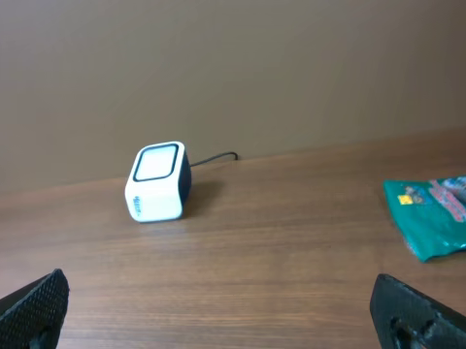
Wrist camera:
depth of the green-white packet near <458, 213>
Measure in inches.
Answer:
13.5
Looking at the gripper, is the green-white packet near <458, 213> off to its left or its right?
Answer:
right
